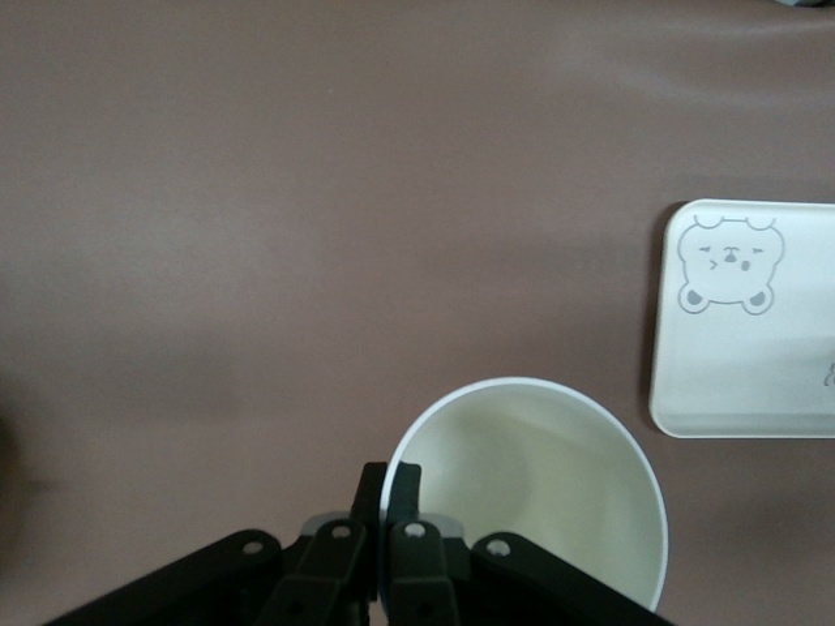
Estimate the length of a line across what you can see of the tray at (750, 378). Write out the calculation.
Real span: about 22.3 cm
Edges: (741, 201), (741, 437)
Apparent span = 437 - 201 = 236 px
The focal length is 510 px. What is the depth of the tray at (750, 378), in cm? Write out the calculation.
Distance = focal length * real span / apparent span = 510 * 22.3 / 236 = 48.2 cm
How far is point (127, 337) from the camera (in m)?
0.441
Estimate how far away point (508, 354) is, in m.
0.464
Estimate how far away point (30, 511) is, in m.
0.457
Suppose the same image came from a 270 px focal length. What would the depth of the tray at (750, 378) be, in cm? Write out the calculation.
Distance = focal length * real span / apparent span = 270 * 22.3 / 236 = 25.5 cm
